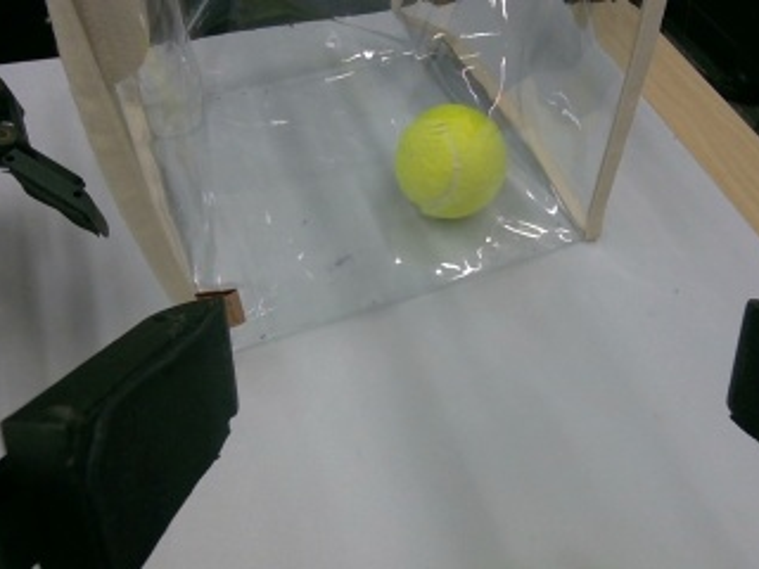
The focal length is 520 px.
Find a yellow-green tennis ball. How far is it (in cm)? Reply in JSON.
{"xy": [451, 160], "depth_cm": 28.3}
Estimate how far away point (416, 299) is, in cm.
30.0
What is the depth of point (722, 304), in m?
0.320
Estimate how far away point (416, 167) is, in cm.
29.2
